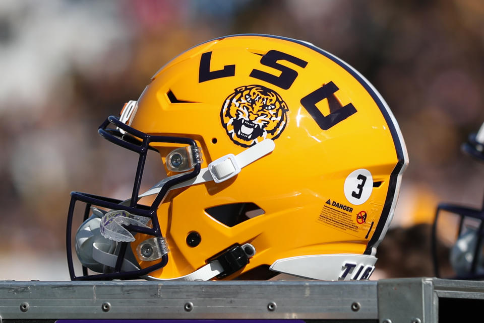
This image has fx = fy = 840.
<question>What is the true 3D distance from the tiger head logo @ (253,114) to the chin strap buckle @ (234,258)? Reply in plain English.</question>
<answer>The estimated distance from the chin strap buckle @ (234,258) to the tiger head logo @ (253,114) is 0.151m.</answer>
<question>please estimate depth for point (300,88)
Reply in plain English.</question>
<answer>From where the picture was taken, point (300,88) is about 0.895m away.</answer>
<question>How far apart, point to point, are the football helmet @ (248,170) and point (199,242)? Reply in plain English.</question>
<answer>distance from the football helmet @ (248,170) to point (199,242) is roughly 0.092m</answer>
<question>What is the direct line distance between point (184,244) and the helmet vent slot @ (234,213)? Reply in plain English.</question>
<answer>The 3D distance between point (184,244) and the helmet vent slot @ (234,213) comes to 0.065m.</answer>
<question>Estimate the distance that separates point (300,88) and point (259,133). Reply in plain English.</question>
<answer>In the real scene, point (300,88) and point (259,133) are separated by 0.069m, point to point.</answer>
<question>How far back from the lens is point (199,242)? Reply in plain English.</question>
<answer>The camera sees point (199,242) at a depth of 0.881m.</answer>
